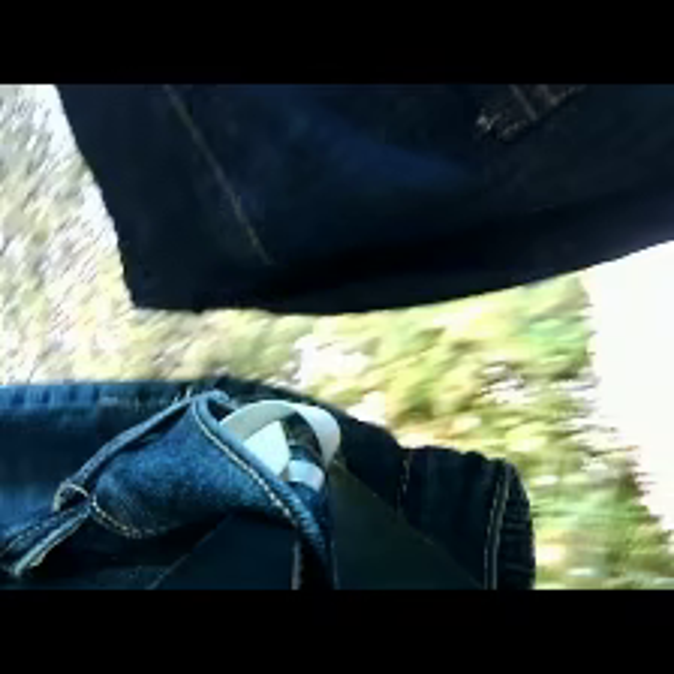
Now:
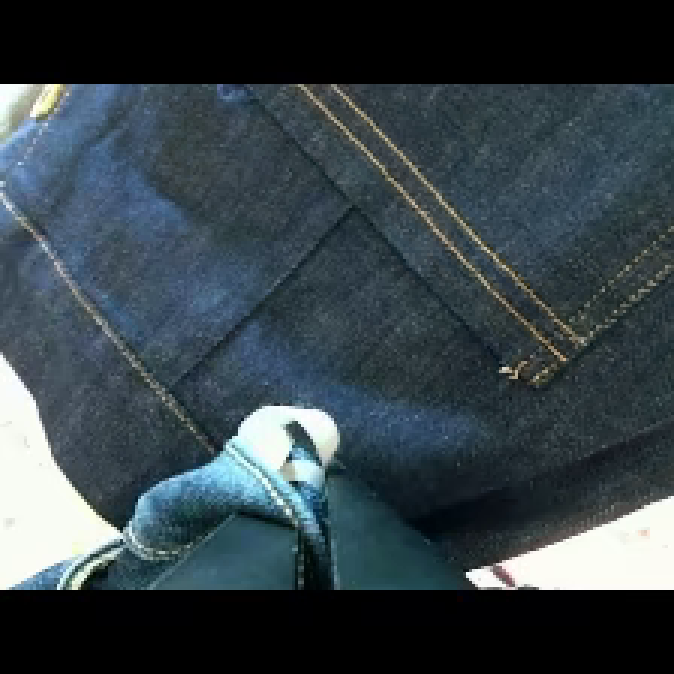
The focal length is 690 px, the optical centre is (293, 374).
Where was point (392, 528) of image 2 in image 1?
on the gripper
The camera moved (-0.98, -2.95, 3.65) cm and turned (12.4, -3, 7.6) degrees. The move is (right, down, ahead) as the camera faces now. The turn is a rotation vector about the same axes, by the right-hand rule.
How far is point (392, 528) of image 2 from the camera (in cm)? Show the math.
Match in image 1: it moves with the camera, so can't triangulate
Estimated depth ≈ 15.1 cm
